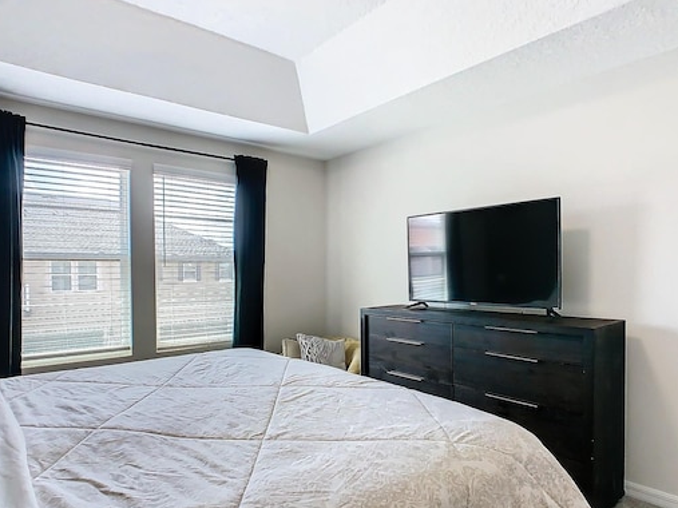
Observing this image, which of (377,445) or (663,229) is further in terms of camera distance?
(663,229)

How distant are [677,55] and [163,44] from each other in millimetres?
2746

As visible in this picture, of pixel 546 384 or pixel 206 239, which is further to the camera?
pixel 206 239

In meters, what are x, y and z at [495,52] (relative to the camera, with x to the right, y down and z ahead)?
(0.77, -0.99, 2.34)

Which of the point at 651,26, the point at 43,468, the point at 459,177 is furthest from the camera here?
the point at 459,177

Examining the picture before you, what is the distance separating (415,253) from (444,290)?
1.22 ft

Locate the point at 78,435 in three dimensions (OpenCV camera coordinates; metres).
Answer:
(-0.74, 0.51, 1.25)

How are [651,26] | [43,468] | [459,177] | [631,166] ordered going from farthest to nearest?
1. [459,177]
2. [631,166]
3. [651,26]
4. [43,468]

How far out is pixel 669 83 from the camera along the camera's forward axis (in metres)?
2.44

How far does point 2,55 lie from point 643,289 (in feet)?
11.6

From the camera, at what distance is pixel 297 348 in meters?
3.81

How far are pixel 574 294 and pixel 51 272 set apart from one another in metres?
3.32

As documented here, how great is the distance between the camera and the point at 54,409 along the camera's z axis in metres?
1.47

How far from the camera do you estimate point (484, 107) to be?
10.2 feet

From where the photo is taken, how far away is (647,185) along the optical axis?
2.49 meters

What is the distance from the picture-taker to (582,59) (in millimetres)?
2419

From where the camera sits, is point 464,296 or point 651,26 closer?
point 651,26

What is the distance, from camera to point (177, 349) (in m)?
3.52

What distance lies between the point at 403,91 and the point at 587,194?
4.04 feet

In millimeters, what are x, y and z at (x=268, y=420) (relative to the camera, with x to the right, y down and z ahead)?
(-218, 512, 1373)

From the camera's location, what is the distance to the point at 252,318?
3775mm

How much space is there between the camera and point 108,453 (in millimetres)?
1137

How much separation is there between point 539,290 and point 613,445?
87 centimetres
